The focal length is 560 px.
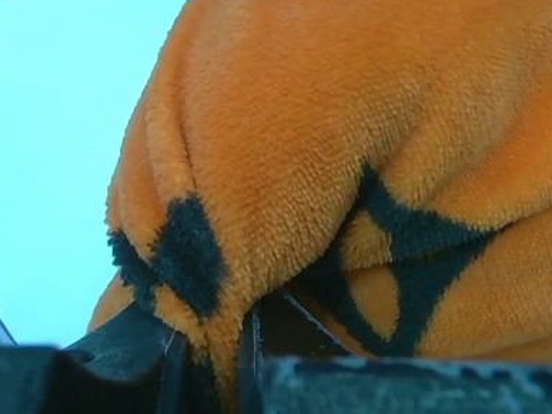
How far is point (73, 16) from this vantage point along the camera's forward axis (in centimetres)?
64.6

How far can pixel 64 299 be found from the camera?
0.582 metres

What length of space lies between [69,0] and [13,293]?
1.161 feet

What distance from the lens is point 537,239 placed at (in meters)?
0.109

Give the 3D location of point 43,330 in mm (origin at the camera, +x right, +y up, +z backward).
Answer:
(-248, -132, -580)

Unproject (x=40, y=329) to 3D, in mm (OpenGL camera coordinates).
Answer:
(-251, -130, -580)

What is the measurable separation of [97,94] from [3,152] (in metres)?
0.132

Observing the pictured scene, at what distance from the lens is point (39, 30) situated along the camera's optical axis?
651 mm

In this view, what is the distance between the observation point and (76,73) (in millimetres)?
631

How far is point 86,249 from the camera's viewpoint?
58.8 cm

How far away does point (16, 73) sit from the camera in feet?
2.121

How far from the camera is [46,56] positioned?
0.644m

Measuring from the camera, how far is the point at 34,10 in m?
0.658

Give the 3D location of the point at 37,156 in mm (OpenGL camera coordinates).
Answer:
(-274, 59, -620)
